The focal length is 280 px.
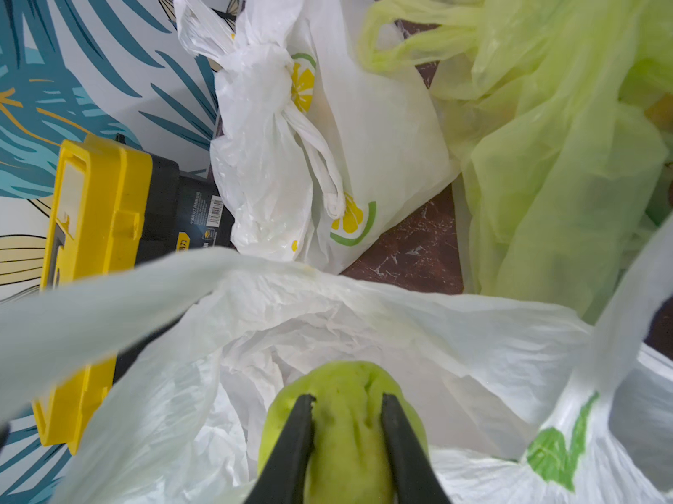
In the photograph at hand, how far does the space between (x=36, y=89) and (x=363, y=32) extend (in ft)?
1.520

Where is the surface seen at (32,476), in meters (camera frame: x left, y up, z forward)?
(0.525, -0.362, 0.512)

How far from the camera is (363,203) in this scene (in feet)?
0.744

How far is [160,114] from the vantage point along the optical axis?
49.6cm

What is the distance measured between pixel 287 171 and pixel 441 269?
0.527ft

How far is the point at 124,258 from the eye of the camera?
332 millimetres

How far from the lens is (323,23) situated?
0.596 feet

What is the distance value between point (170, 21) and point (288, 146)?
42.7 centimetres

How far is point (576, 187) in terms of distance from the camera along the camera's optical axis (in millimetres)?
104

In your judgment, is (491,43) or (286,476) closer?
(286,476)

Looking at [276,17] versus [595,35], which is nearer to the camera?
[595,35]

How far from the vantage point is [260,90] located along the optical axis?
0.732ft

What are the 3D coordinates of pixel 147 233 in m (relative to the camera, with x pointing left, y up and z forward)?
(0.223, 0.020, 0.343)

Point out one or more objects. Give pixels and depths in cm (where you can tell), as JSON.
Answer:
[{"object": "bright green pear", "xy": [347, 384]}, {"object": "knotted white lemon-print bag", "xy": [320, 152], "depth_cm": 23.4}]

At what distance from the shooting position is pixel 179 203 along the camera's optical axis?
36.7 cm

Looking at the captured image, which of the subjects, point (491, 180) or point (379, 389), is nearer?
point (379, 389)

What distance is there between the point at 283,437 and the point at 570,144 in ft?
0.419

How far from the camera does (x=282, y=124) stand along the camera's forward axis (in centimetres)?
23.4
